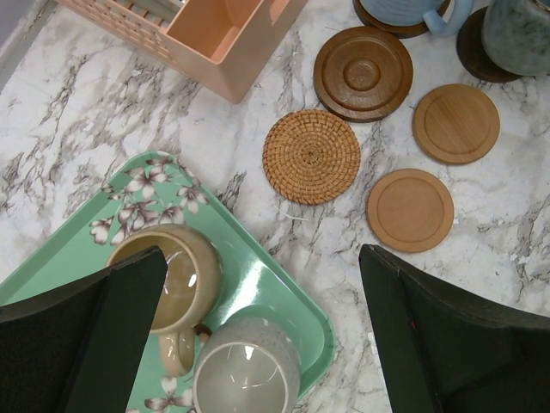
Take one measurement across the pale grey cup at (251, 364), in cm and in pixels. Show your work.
Actual size ~ 8.8 cm
Endpoints: (197, 364), (299, 364)
Apparent size = 299 - 197 = 102 px
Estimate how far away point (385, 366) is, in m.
0.118
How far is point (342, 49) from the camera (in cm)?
37.7
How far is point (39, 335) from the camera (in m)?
0.070
